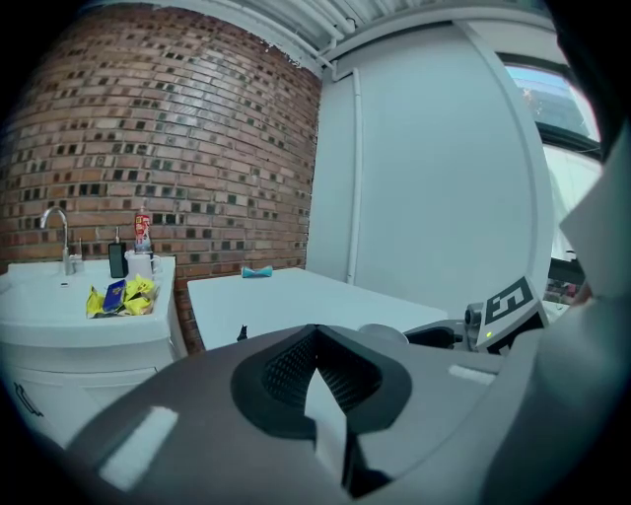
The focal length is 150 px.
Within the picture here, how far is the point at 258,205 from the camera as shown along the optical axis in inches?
31.68

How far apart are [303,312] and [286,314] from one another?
49 mm

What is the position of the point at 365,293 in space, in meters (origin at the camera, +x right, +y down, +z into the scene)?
(0.208, 0.171, 0.582)

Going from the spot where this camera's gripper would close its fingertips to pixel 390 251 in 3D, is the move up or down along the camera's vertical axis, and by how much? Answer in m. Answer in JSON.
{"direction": "up", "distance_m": 0.058}

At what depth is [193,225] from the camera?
57.9 centimetres

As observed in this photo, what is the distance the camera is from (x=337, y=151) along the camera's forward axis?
907mm

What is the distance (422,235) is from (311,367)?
0.745m

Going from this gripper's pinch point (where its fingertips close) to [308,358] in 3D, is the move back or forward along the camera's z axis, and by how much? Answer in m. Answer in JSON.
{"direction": "back", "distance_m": 0.019}

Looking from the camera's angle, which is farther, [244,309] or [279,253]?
[279,253]

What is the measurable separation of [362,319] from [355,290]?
0.746 feet

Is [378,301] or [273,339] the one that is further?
[378,301]

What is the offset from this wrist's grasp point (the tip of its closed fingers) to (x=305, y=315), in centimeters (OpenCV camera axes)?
(-3.4, 12.1, 28.1)

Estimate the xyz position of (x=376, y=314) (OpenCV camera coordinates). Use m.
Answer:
(0.188, 0.191, 0.418)

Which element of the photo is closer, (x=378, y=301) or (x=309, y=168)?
(x=378, y=301)

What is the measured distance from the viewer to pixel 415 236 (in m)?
0.633

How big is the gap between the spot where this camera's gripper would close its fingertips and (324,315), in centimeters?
31.7

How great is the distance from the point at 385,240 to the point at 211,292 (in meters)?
0.804

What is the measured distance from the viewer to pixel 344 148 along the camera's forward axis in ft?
2.862

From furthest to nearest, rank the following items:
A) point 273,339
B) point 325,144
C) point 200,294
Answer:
1. point 325,144
2. point 200,294
3. point 273,339

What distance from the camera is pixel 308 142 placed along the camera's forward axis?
38.39 inches

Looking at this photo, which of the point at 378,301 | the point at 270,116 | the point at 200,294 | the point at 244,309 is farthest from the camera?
the point at 270,116

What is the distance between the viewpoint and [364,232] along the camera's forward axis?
0.816 m

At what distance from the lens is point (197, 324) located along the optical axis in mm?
271

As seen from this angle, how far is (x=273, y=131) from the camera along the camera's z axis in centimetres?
77.0

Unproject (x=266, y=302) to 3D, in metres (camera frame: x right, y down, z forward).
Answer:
(-0.148, 0.156, 0.436)

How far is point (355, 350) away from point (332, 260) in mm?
907

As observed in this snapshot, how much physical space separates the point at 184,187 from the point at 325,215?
2.701ft
